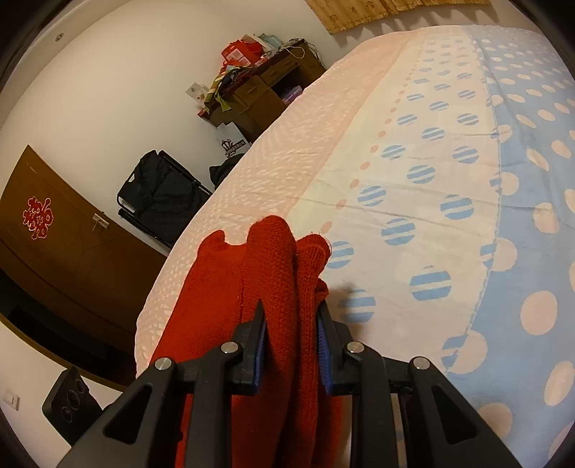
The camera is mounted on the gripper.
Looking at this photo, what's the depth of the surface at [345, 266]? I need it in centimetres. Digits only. 18.5
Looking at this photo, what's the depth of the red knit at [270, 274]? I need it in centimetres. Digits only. 10.5
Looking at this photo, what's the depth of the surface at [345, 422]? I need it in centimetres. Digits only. 11.4
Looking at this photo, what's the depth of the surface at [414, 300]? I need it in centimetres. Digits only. 13.3
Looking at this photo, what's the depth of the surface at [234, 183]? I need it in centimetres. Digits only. 42.9
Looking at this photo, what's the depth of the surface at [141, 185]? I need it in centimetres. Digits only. 140.9
